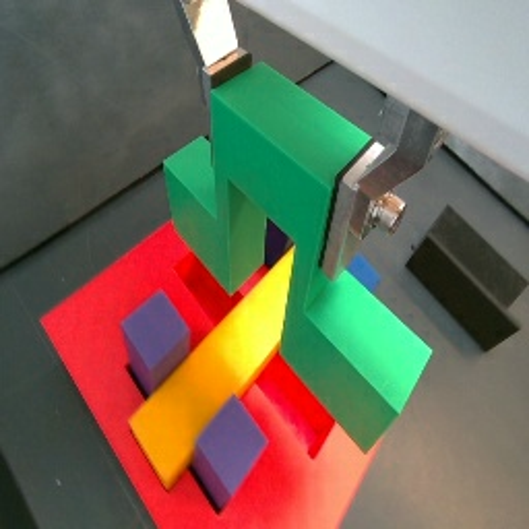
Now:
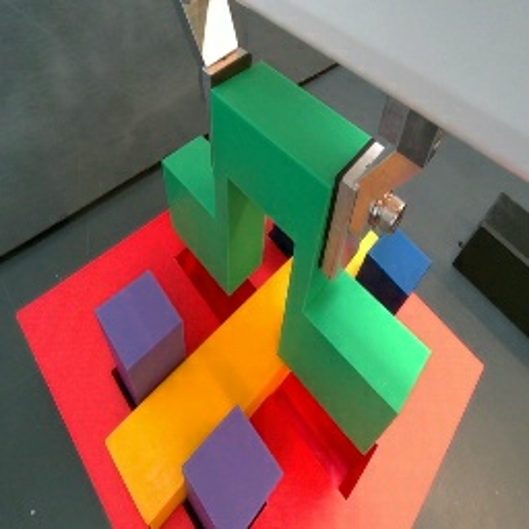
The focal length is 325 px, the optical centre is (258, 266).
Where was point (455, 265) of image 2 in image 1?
[407, 266]
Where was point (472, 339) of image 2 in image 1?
[418, 330]
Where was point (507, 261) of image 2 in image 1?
[446, 265]
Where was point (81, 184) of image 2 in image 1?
[81, 195]
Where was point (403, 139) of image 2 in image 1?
on the gripper
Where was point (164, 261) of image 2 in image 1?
[164, 270]
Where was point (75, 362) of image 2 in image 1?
[94, 359]
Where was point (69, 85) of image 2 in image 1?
[69, 105]
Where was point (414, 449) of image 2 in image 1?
hidden
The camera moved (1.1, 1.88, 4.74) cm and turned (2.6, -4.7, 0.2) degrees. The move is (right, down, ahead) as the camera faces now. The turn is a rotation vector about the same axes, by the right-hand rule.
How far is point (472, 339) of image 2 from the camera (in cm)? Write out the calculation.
Match in image 1: (418, 330)
Lens distortion: small, but non-square pixels can throw off triangulation
Depth ~ 30.9 cm
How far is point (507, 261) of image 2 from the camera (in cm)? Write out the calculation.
Match in image 1: (446, 265)
Lens distortion: small
Without the rotation = (446, 265) rotated by (-2.6, 4.7, -0.2) degrees = (484, 279)
Disparity in x = 484 - 507 = -23 px
Pixels from centre = 484 - 258 = 226 px
Depth = (focal length * move right - pixels from centre * move ahead) / disparity = (325 * 1.1 - 226 * 4.74) / (-23) = (357.5 - 1071.24) / (-23) = -713.74 / (-23) = 31.0 cm
